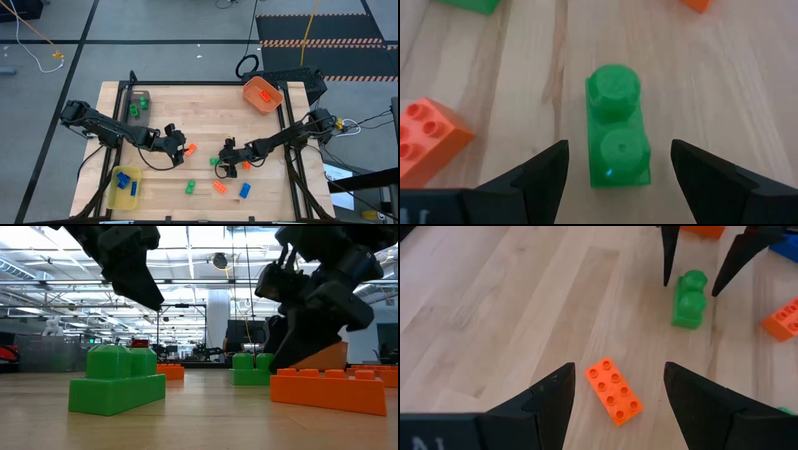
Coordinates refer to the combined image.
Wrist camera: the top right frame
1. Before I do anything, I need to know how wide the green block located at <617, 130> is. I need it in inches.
1.2 in.
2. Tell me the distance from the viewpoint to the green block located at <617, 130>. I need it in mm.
90 mm.
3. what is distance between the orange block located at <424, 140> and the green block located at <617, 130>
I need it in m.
0.105 m.
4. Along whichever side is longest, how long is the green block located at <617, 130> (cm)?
5.9 cm.
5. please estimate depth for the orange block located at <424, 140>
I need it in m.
0.109 m.
